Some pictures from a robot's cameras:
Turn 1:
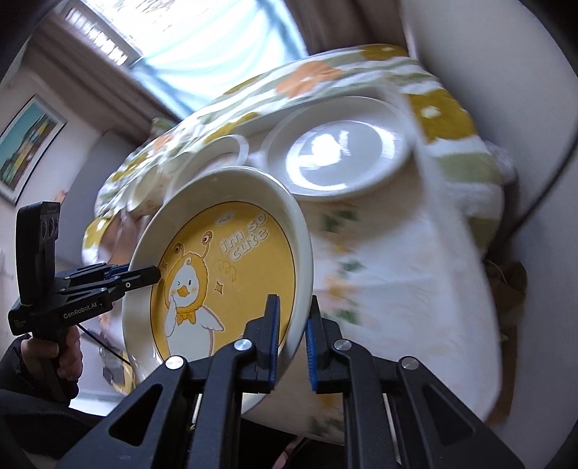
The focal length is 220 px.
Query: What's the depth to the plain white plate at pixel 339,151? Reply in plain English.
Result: The plain white plate at pixel 339,151 has a depth from the camera of 26.2 centimetres.
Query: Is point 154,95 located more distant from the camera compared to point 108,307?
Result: Yes
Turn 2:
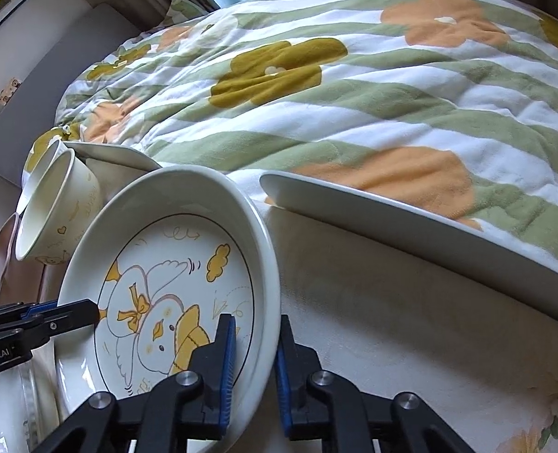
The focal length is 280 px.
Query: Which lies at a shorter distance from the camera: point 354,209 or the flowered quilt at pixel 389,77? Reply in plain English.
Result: In the comparison between point 354,209 and the flowered quilt at pixel 389,77, the closer to the camera is point 354,209.
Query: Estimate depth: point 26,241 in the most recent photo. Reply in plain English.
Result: The camera is separated from point 26,241 in the most recent photo by 19.9 centimetres.
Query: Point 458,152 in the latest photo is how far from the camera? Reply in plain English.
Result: The z-distance from the camera to point 458,152 in the latest photo is 31.0 centimetres.
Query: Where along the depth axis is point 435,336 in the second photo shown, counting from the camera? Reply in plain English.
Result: The distance from the camera to point 435,336 in the second photo shown is 9.1 centimetres.
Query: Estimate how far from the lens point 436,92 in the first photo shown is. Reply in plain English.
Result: Seen from the camera, point 436,92 in the first photo shown lies at a depth of 41.9 centimetres.
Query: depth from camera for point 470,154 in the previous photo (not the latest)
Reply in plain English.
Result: Measured from the camera, point 470,154 in the previous photo (not the latest) is 32.5 centimetres away.
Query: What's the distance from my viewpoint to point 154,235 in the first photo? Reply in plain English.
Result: The camera sees point 154,235 in the first photo at a depth of 20.1 centimetres.
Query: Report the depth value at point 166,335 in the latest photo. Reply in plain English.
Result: Looking through the camera, point 166,335 in the latest photo is about 13.9 centimetres away.
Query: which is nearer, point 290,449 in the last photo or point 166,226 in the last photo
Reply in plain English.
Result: Comparing point 290,449 in the last photo and point 166,226 in the last photo, the smaller distance from the camera belongs to point 290,449 in the last photo.
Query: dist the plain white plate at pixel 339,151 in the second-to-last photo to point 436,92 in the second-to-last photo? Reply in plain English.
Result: The distance of the plain white plate at pixel 339,151 in the second-to-last photo from point 436,92 in the second-to-last photo is about 51.0 centimetres.
